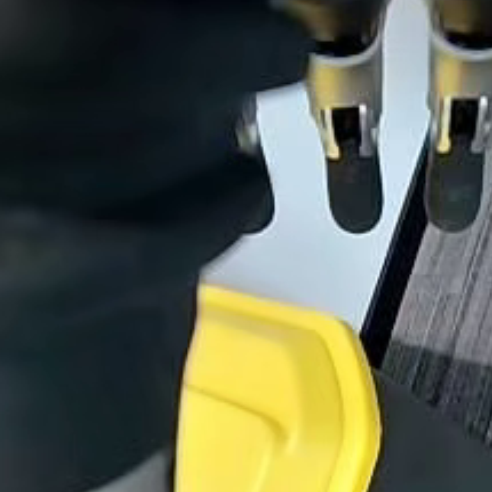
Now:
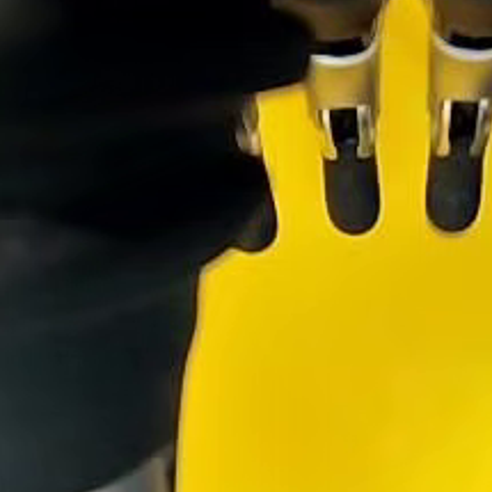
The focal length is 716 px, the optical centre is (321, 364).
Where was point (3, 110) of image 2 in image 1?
on the gripper
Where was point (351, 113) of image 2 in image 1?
on the gripper
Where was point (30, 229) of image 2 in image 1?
on the gripper
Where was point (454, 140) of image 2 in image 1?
on the gripper
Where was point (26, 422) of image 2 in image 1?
on the gripper
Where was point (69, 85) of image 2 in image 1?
on the gripper
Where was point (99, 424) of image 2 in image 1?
on the gripper
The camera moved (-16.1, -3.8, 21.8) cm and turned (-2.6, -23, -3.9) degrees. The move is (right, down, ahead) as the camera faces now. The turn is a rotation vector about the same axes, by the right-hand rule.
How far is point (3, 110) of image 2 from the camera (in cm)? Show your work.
Match in image 1: it moves with the camera, so can't triangulate
Depth by eye ~ 4.7 cm
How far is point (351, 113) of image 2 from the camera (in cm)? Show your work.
Match in image 1: it moves with the camera, so can't triangulate
Depth by eye ~ 15.2 cm
